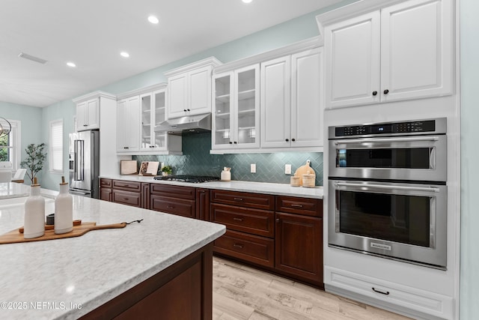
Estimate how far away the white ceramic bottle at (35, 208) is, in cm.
84.8
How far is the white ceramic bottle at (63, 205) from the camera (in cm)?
89.9
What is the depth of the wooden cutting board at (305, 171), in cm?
263.8
